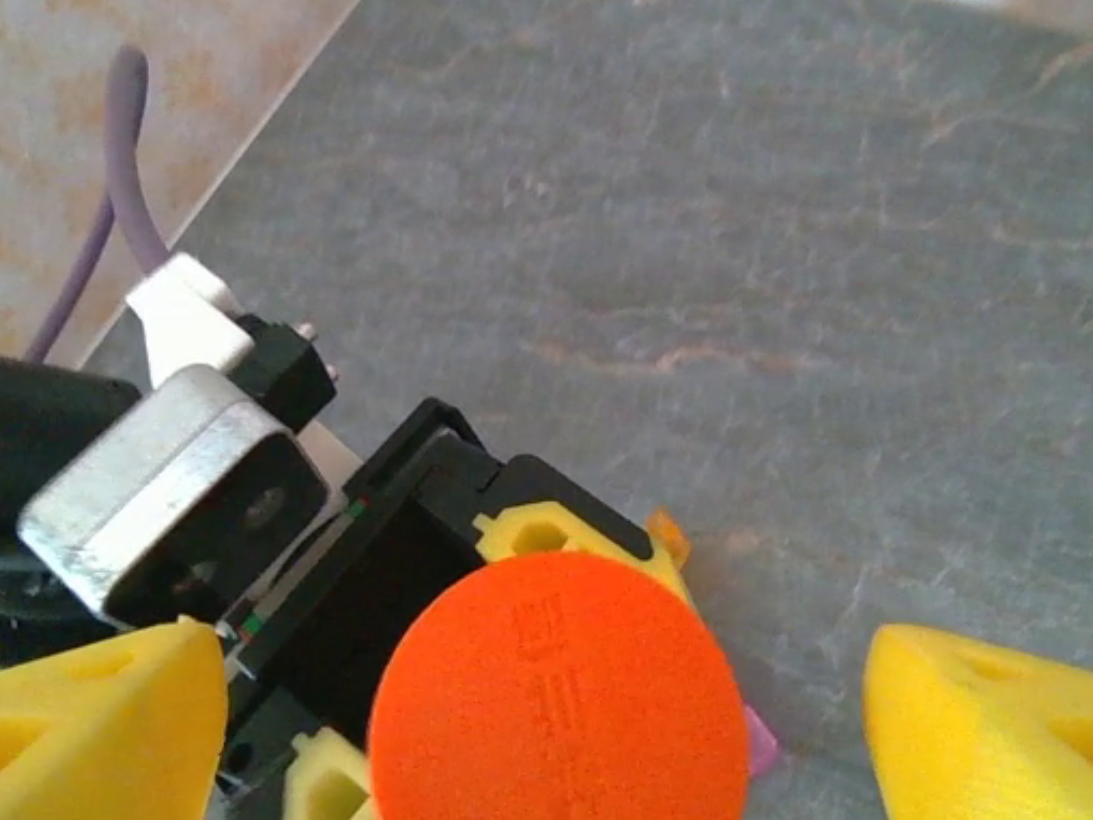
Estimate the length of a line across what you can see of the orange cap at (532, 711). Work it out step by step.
Real span ≈ 4.8 cm
Opposite edges: (371, 711), (745, 711)
Span in pixels = 745 - 371 = 374 px
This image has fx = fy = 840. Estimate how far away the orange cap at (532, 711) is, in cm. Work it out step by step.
Distance from the camera = focal length * real span / span in pixels = 840 * 4.8 / 374 = 10.8 cm
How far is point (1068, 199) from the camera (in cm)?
43.6
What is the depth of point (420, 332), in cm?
57.7
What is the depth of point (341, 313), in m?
0.613
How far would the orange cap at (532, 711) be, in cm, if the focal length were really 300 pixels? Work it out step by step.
Distance from the camera = focal length * real span / span in pixels = 300 * 4.8 / 374 = 3.9 cm
